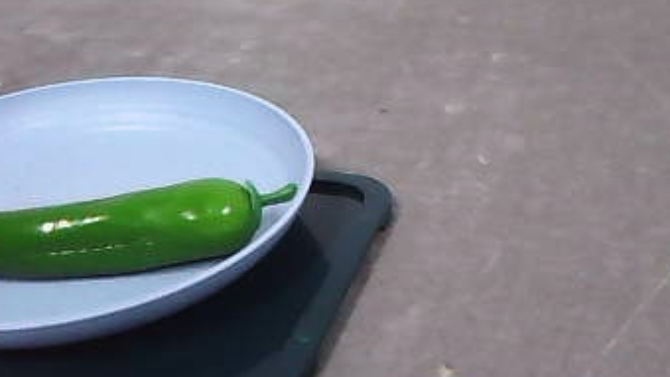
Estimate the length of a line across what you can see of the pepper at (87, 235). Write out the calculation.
Physical size ~ 3.0 cm
Opposite edges: (84, 201), (91, 278)
Apparent size = sqrt((91 - 84)**2 + (278 - 201)**2) = 77 px
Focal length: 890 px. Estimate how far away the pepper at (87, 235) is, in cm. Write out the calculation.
Distance from the camera = focal length * physical size / apparent size = 890 * 3.0 / 77 = 34.7 cm
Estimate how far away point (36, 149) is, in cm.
44.0
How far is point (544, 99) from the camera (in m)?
0.52
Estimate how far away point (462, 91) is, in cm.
52.6
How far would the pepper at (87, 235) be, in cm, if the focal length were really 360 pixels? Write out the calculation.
Distance from the camera = focal length * physical size / apparent size = 360 * 3.0 / 77 = 14.0 cm
